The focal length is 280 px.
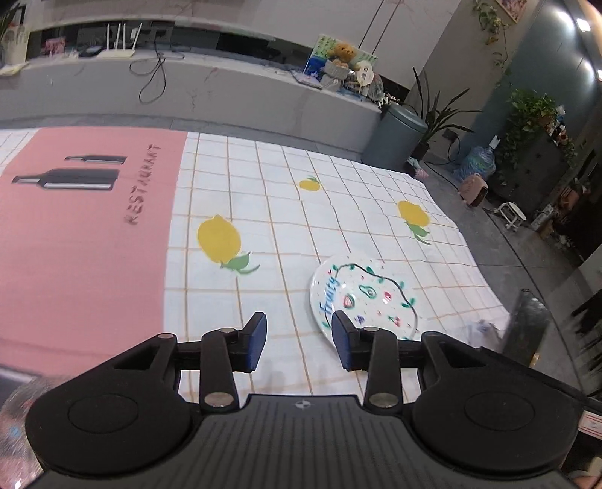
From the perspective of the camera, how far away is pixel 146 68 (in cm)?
91.7

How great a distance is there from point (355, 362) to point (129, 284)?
0.20m

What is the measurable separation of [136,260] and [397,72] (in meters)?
1.83

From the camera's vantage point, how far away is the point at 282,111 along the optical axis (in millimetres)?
1299

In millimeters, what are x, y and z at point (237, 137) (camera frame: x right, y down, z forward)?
(-304, -544, 1239)

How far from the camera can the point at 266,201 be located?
348 millimetres

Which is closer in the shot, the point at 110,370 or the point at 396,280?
the point at 110,370

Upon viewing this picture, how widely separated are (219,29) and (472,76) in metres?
1.72

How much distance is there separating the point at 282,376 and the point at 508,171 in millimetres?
2717

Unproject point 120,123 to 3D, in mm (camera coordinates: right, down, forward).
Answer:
(-843, -594, 1003)

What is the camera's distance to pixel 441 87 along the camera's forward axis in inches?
60.05

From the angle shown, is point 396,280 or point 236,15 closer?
point 396,280

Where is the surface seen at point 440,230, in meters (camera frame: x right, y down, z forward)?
(0.258, -0.039, 0.479)

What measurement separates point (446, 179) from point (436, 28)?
1200 mm

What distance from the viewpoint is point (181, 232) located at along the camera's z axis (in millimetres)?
267

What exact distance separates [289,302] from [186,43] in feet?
5.06

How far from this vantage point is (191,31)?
3.434 ft

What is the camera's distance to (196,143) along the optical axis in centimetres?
38.6

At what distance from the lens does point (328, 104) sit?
1.32 meters

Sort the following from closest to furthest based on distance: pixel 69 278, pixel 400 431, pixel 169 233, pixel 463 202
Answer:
pixel 400 431, pixel 69 278, pixel 169 233, pixel 463 202

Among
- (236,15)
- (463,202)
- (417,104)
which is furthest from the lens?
(463,202)

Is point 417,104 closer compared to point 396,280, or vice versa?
point 396,280

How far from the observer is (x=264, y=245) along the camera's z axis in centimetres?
29.7
